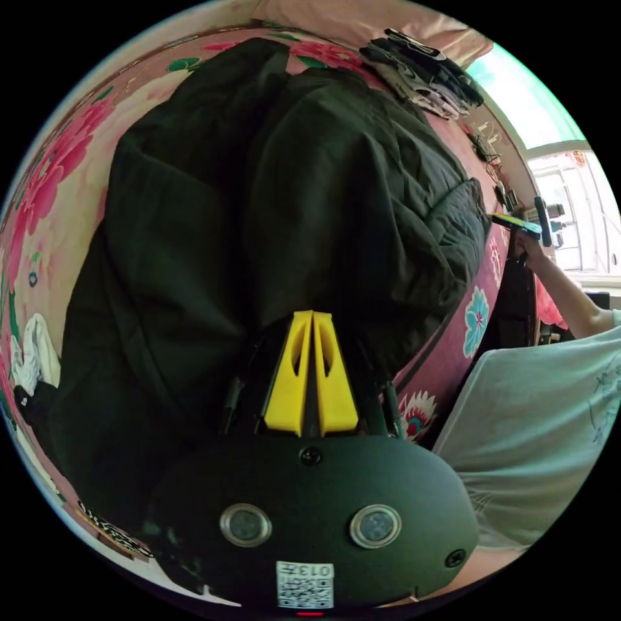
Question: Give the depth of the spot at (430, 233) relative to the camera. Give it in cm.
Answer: 17.6 centimeters

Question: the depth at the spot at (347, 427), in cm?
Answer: 6.3 centimeters

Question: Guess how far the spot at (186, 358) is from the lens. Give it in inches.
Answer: 4.6 inches

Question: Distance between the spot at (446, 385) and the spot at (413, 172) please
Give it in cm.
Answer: 41.8 centimeters

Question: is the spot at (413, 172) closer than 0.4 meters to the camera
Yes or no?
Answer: Yes

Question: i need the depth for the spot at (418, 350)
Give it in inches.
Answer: 8.4 inches

